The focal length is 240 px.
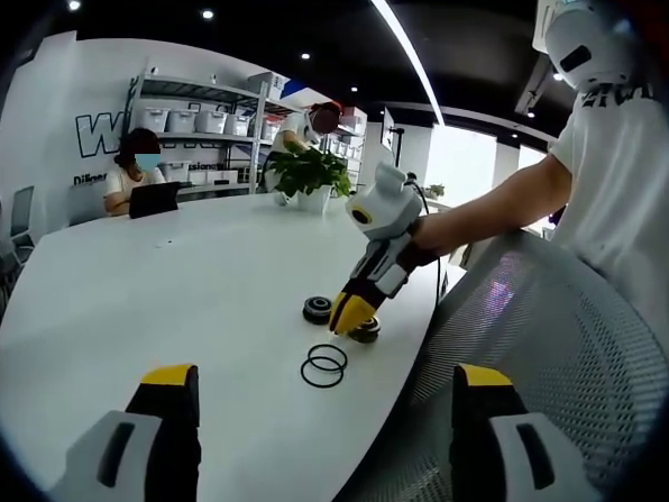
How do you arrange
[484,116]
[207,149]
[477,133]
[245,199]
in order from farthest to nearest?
[477,133] → [484,116] → [207,149] → [245,199]

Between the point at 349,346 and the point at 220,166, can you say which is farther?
the point at 220,166

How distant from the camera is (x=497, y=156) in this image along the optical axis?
174.20 inches

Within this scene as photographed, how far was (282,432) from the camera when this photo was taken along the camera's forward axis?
149 mm

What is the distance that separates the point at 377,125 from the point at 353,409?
642.1 cm

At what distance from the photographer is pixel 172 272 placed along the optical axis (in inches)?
14.33

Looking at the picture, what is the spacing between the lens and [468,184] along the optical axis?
16.078 feet

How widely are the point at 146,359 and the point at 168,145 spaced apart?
9.226 feet

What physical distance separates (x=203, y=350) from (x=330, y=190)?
894mm

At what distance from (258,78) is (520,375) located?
3381mm

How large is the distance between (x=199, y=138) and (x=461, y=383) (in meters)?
2.62

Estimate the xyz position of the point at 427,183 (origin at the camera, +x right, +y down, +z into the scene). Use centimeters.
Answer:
(227.3, -167.6, 537.8)

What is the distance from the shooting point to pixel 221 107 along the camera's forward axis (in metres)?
2.38

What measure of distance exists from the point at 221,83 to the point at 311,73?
1892 millimetres

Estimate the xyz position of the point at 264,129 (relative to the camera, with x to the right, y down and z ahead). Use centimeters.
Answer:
(-85.9, -150.1, 256.6)

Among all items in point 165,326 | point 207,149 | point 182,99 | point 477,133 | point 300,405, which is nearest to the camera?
point 300,405

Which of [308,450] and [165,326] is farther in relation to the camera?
[165,326]

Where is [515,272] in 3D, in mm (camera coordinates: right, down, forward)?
(240, 25, 246)

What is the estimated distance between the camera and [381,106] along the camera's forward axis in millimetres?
4980

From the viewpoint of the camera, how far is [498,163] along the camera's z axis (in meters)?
4.45

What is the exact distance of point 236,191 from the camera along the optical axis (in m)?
2.85

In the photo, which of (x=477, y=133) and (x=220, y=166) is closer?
(x=220, y=166)

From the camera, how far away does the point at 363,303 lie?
244 millimetres
